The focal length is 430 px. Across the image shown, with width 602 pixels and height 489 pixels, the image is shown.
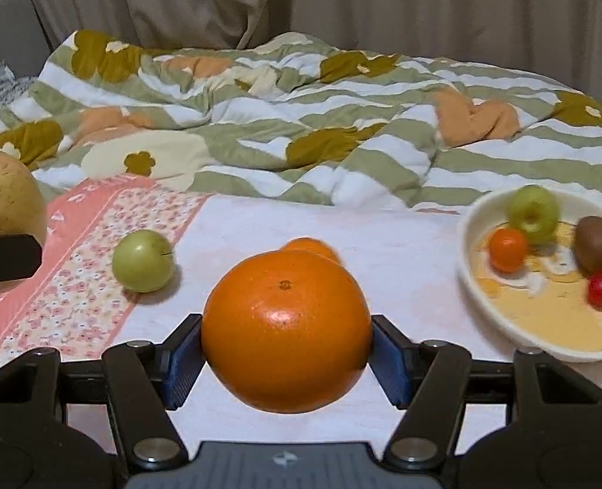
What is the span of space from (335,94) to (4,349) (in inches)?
36.17

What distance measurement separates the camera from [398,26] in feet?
4.342

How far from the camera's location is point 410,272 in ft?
1.193

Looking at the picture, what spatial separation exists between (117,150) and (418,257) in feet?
2.336

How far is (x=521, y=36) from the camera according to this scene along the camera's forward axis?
1.227 metres

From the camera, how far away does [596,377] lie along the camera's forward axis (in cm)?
26.3

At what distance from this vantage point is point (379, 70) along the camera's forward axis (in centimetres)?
117.9

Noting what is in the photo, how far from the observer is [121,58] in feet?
3.482

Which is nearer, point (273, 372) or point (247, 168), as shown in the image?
point (273, 372)

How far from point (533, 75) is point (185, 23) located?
115.2cm

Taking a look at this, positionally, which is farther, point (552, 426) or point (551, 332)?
point (551, 332)

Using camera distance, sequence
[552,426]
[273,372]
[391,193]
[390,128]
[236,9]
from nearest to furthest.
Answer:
1. [552,426]
2. [273,372]
3. [391,193]
4. [390,128]
5. [236,9]

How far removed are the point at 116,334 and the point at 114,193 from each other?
8.20 inches

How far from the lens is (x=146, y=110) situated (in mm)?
991

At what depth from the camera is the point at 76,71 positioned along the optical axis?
42.09 inches

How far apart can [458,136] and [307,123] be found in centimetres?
33.6

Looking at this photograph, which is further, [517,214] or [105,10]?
[105,10]

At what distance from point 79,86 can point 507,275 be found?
1.170 meters

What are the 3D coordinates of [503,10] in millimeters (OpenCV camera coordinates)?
(672, -751, 1177)

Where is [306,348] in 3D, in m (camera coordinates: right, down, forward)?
(0.002, 0.027, 0.112)

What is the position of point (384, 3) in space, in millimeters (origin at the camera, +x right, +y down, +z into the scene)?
(282, -788, 1277)

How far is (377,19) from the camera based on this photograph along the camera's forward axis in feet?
4.357

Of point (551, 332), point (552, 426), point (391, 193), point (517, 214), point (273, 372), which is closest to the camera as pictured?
point (552, 426)
